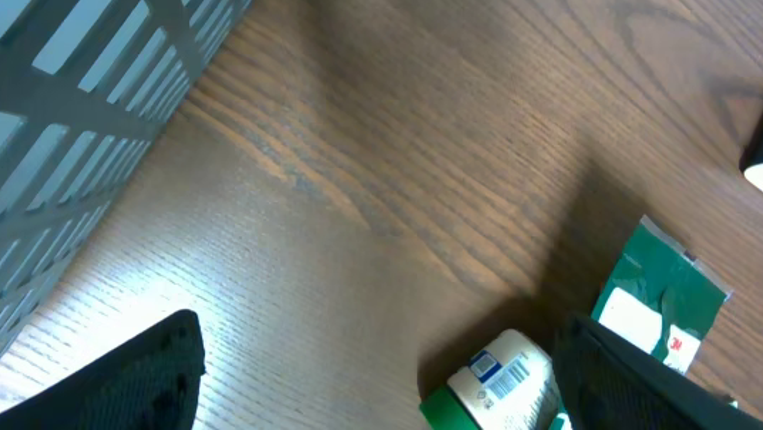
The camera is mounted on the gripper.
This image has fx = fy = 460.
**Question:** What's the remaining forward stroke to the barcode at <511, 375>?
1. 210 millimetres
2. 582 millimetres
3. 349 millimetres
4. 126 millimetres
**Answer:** 4. 126 millimetres

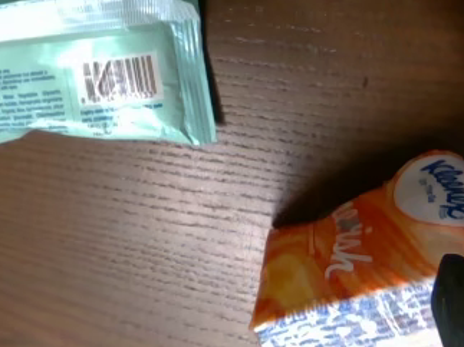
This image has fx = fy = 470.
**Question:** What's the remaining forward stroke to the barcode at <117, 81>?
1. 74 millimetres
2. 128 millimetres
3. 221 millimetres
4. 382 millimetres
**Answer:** 1. 74 millimetres

